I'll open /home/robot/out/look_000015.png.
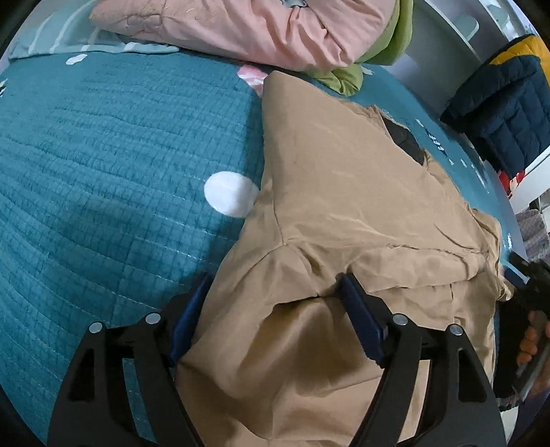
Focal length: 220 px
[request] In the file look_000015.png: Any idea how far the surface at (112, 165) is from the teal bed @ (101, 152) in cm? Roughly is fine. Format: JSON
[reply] {"estimate_cm": 2}
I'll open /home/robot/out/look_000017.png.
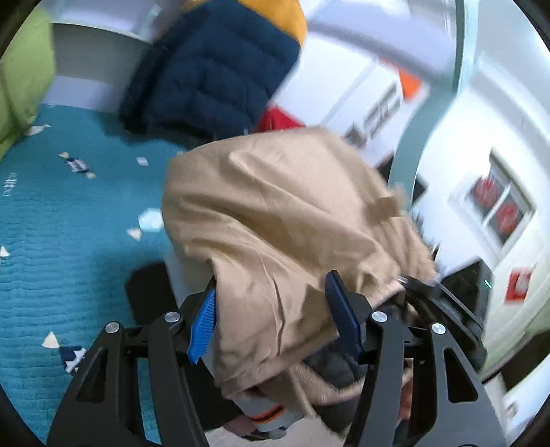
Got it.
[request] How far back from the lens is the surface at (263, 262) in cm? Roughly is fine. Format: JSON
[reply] {"estimate_cm": 12}
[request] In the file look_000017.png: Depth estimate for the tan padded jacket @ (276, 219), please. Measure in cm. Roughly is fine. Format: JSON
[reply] {"estimate_cm": 13}
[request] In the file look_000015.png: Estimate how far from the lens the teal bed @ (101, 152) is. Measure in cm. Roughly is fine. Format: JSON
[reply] {"estimate_cm": 12}
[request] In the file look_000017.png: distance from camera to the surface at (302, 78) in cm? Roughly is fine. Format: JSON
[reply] {"estimate_cm": 125}
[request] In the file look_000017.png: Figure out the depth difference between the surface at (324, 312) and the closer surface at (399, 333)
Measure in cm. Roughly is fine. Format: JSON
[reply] {"estimate_cm": 6}
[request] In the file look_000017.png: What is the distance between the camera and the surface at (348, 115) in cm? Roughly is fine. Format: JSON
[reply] {"estimate_cm": 166}
